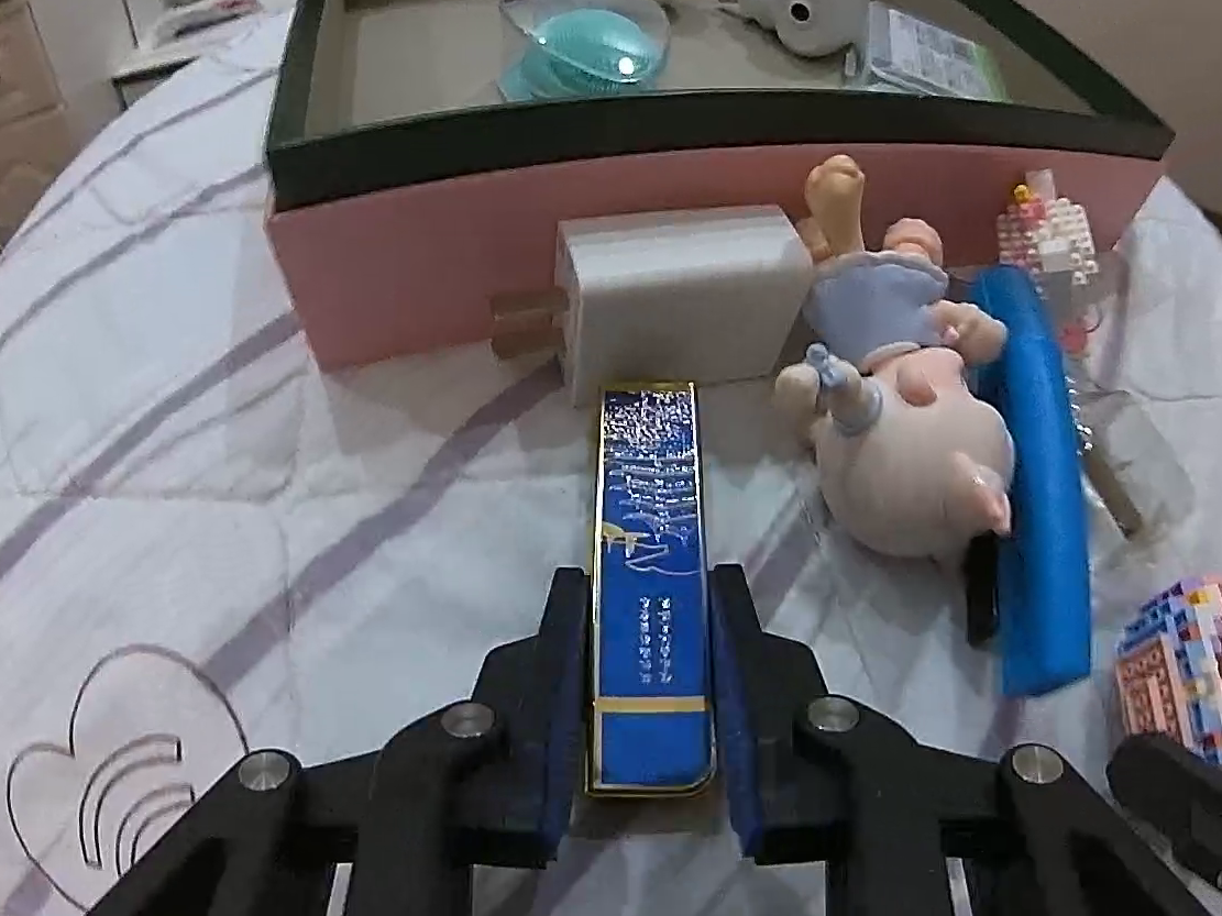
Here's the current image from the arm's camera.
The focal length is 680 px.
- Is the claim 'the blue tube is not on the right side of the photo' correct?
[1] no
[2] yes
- 1
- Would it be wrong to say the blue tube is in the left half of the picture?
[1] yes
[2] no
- 1
